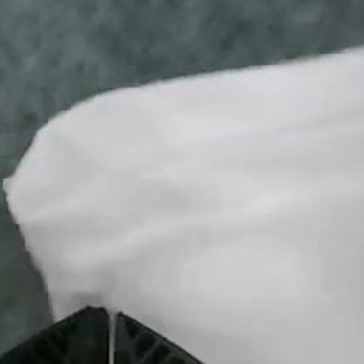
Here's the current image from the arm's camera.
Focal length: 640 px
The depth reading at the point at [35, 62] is 12.1 centimeters.
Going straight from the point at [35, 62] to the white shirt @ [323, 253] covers 6.7 centimeters.
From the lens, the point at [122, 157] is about 12.0 centimeters away.
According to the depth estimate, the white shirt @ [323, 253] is 12.9 centimeters from the camera.
